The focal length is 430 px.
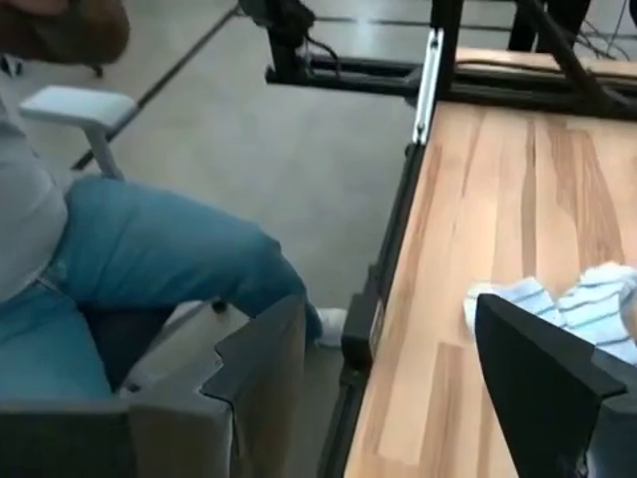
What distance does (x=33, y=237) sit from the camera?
657 mm

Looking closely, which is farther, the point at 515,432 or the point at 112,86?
the point at 112,86

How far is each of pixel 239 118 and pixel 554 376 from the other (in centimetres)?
228.0

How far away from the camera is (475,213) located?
49.7 centimetres

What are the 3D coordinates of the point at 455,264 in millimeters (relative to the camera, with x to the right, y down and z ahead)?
(147, 28, 451)

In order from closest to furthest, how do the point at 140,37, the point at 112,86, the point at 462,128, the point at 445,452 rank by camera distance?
the point at 445,452
the point at 462,128
the point at 112,86
the point at 140,37

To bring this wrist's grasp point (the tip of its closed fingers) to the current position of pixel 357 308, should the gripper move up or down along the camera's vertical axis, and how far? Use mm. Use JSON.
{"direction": "down", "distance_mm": 40}

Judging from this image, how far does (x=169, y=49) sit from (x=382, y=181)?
185.6 cm

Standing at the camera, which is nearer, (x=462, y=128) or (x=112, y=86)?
(x=462, y=128)

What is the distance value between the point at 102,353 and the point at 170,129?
1645mm

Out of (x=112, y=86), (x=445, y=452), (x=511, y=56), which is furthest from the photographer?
(x=112, y=86)

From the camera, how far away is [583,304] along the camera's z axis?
0.362 m

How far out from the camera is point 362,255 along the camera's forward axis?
1545 mm

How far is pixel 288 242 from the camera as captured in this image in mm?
1627

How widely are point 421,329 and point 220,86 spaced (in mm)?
2336

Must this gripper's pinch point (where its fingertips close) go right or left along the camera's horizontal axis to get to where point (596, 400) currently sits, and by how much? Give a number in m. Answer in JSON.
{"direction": "right", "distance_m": 0.021}

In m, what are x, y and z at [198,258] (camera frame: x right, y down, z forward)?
(-0.218, 0.035, 0.803)

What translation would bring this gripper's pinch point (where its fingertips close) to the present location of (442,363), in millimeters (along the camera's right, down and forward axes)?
(95, 93, 274)

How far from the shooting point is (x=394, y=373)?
38.1cm

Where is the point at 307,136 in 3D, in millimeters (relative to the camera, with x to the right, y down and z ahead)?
(-49, -488, 2058)

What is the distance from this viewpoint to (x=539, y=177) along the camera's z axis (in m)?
0.527

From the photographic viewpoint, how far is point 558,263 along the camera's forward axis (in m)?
0.439

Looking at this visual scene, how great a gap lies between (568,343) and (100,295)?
82.9 cm

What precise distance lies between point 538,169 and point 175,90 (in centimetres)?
232.0

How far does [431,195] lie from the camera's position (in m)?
0.522

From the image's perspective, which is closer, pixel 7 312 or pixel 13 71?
pixel 7 312

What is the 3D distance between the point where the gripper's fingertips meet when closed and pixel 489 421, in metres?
0.298
